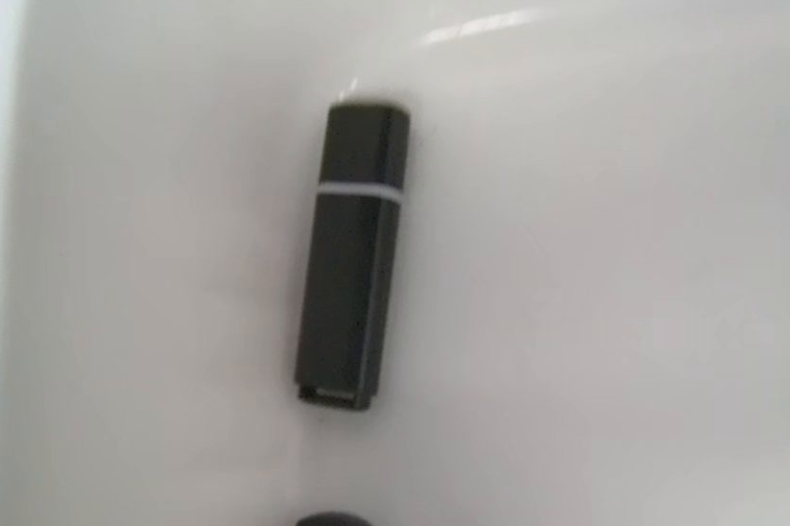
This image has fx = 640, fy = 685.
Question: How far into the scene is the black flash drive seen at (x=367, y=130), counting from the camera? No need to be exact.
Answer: 13 cm

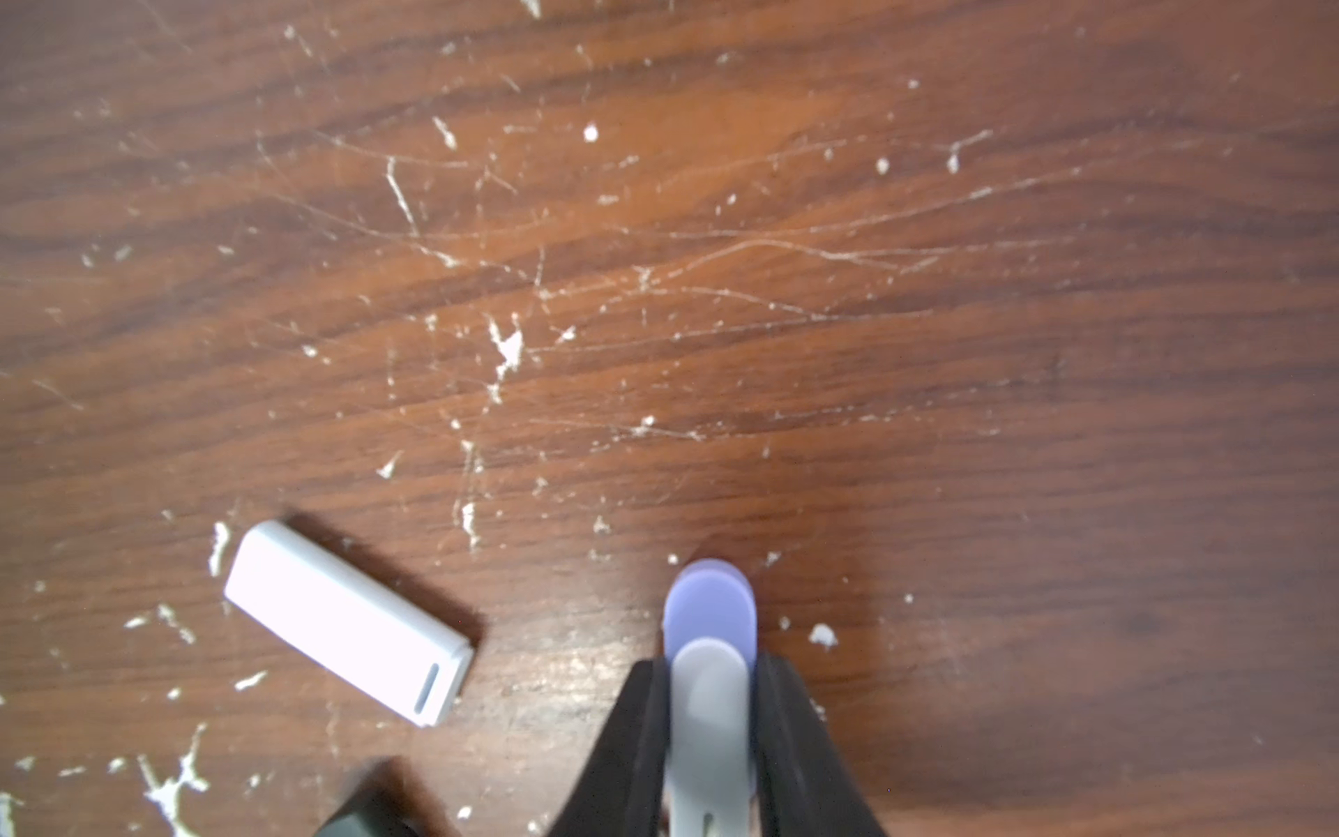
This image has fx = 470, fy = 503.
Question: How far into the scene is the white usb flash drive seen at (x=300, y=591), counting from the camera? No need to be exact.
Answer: 11 cm

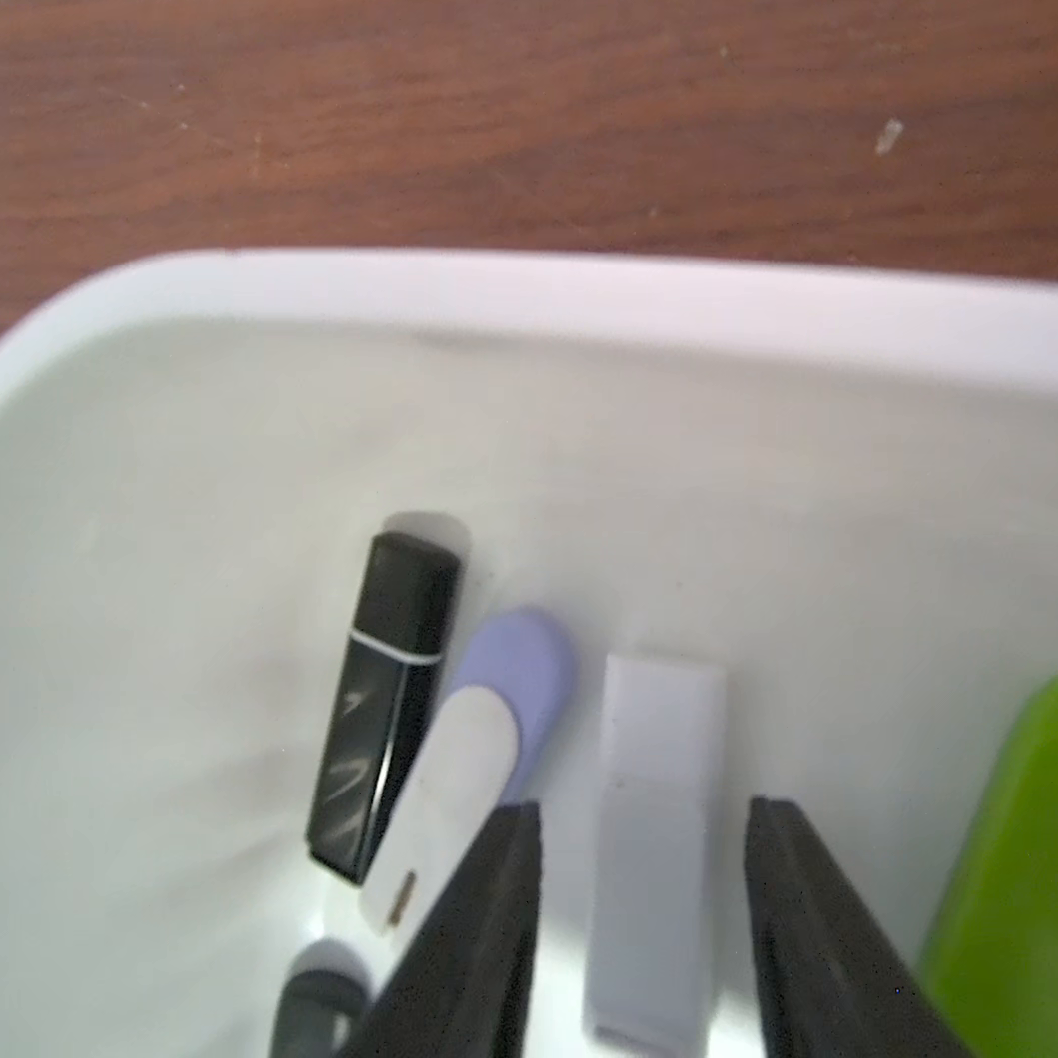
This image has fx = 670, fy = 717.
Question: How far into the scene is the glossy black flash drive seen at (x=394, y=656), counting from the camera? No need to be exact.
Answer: 12 cm

